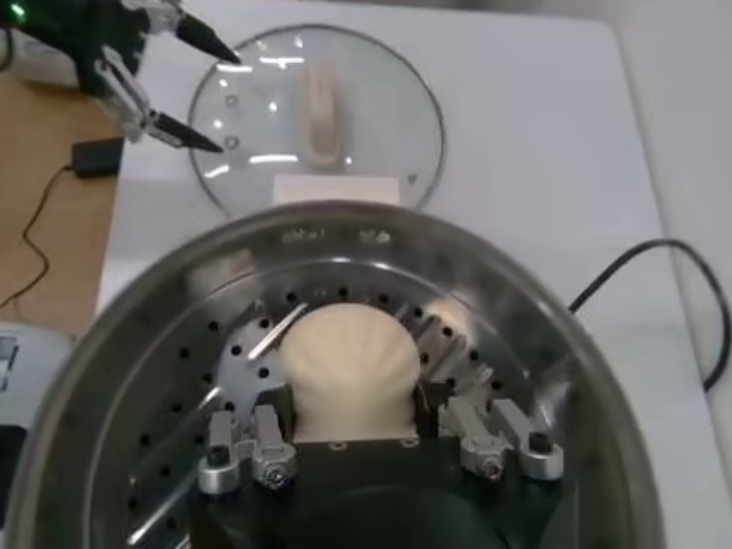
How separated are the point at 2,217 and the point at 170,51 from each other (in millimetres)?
991

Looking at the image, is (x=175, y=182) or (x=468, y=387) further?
(x=175, y=182)

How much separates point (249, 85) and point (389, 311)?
0.348 meters

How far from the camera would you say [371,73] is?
0.567 metres

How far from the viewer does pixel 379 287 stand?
332 mm

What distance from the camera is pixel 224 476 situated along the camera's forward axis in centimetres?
13.6

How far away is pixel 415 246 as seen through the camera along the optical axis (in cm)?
30.4

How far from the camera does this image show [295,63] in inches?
22.01

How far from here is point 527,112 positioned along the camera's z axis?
1.925 ft

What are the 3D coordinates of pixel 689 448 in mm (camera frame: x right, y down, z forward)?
(305, 165, 480)

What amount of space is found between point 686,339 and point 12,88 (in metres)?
1.698

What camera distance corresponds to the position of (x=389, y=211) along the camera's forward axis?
0.290m

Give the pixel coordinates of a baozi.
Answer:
(349, 373)

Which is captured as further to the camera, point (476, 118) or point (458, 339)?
point (476, 118)

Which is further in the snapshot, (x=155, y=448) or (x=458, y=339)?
(x=458, y=339)

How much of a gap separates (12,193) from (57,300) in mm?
345

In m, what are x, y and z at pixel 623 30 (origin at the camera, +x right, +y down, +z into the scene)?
(0.326, -0.309, 0.648)

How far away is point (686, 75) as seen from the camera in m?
0.545
